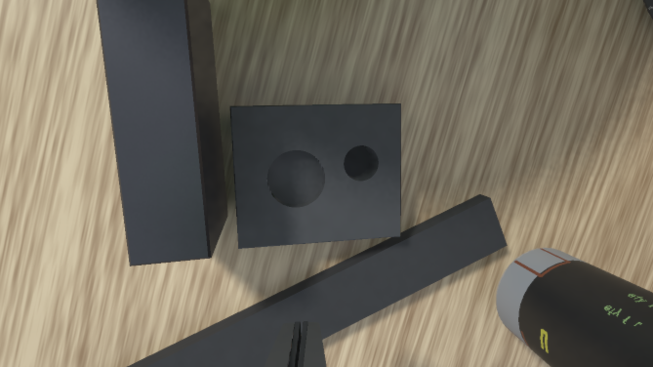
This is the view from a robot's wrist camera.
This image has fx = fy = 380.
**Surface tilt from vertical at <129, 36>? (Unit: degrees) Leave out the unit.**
90

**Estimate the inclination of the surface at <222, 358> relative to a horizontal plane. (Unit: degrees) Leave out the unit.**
0

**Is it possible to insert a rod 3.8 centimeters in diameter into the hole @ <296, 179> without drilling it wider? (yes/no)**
no

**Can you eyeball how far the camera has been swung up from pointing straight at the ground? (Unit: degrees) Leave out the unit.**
13

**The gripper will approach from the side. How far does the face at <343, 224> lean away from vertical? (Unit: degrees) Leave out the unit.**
90

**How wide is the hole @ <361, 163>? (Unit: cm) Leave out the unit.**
1.6

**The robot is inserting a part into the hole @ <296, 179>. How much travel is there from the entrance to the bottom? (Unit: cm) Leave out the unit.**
0.6

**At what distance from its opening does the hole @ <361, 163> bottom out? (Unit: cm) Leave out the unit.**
1.5

